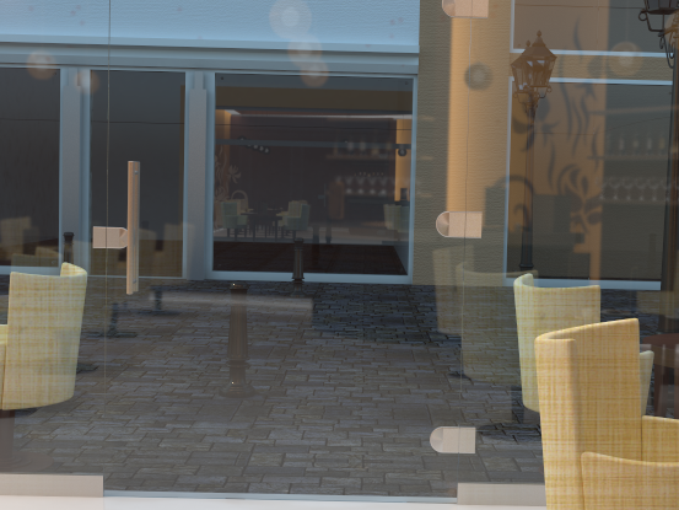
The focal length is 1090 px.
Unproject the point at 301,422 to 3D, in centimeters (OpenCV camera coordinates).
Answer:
(-17, 77, 506)

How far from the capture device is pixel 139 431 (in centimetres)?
508

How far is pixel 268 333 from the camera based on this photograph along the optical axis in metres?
5.04

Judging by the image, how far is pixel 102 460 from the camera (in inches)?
200

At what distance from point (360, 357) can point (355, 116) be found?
3.63 ft

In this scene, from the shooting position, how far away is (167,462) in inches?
200

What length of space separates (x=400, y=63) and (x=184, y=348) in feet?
5.38

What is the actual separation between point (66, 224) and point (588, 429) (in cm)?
257

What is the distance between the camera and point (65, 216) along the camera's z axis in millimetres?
5024

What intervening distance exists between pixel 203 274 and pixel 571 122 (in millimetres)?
1826

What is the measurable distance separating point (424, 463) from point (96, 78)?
232 centimetres

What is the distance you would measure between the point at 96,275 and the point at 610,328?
2.41 meters

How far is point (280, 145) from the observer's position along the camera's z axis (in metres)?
4.98

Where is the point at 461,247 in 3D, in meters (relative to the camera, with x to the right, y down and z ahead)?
(0.56, -0.03, 4.99)

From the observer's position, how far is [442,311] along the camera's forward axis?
5.01 metres

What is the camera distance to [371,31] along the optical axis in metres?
4.94

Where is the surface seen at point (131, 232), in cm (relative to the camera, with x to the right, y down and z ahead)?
(-94, -10, 496)

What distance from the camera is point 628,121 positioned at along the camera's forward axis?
4934 mm
